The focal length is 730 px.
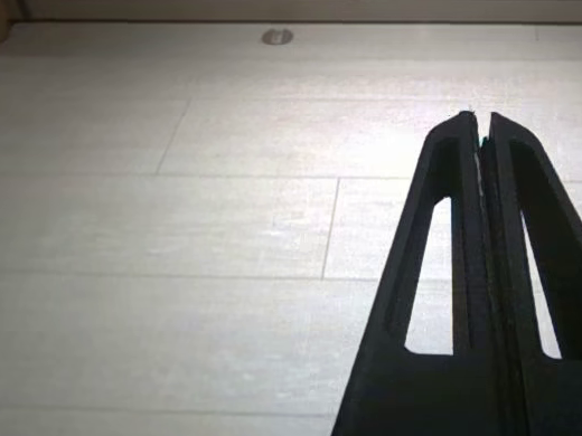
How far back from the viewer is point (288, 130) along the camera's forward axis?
120.2 centimetres

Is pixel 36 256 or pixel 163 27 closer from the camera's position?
pixel 36 256

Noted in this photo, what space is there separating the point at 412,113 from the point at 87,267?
54.9 centimetres

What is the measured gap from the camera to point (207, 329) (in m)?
0.95

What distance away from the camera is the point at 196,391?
0.89m

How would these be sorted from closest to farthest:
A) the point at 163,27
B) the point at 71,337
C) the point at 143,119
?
the point at 71,337
the point at 143,119
the point at 163,27

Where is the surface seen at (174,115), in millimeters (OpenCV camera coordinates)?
(-191, -176, 1269)

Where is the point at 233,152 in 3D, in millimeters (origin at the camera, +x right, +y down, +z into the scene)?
(-86, -106, 1179)

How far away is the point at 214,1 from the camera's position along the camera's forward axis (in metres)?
1.43

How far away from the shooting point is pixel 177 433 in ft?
2.83

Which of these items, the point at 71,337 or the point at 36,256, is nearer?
the point at 71,337

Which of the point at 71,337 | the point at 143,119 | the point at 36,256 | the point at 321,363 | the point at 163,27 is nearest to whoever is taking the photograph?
the point at 321,363

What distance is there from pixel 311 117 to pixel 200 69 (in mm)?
258

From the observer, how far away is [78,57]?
1.43m

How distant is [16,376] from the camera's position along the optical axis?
3.124 ft

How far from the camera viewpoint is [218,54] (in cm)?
138.8

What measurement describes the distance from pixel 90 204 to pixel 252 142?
0.26 metres

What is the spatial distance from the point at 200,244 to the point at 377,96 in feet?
1.34

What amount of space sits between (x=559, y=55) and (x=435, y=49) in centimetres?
22.8

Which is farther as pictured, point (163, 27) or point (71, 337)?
point (163, 27)

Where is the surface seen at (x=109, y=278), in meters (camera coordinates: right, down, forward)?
(-0.236, 0.079, 1.035)

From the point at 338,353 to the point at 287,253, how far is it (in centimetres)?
18.3

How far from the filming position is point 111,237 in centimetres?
108.7
